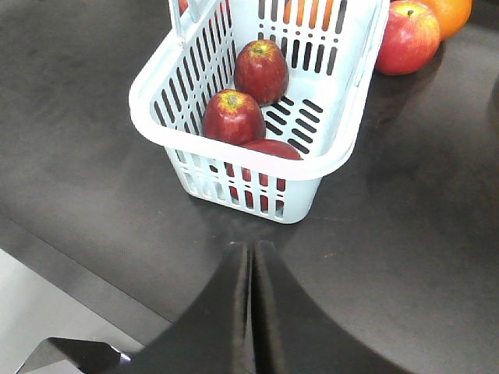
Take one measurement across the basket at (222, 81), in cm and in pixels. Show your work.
True span ≈ 19.8 cm
Edge pixels: (146, 62), (360, 118)
Apparent span = √((360 - 146)² + (118 - 62)²) = 221 px
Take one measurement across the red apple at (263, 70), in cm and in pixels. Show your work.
True span ≈ 7.4 cm
Edge pixels: (238, 54), (287, 86)
Apparent span = √((287 - 238)² + (86 - 54)²) = 59 px
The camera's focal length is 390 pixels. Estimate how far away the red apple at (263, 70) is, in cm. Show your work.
Distance = focal length × true span / apparent span = 390 × 7.4 / 59 = 48.9 cm
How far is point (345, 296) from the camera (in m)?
0.389
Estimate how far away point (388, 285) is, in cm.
39.5
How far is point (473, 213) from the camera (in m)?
0.437
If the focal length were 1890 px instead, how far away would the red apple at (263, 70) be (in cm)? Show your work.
Distance = focal length × true span / apparent span = 1890 × 7.4 / 59 = 237.1 cm
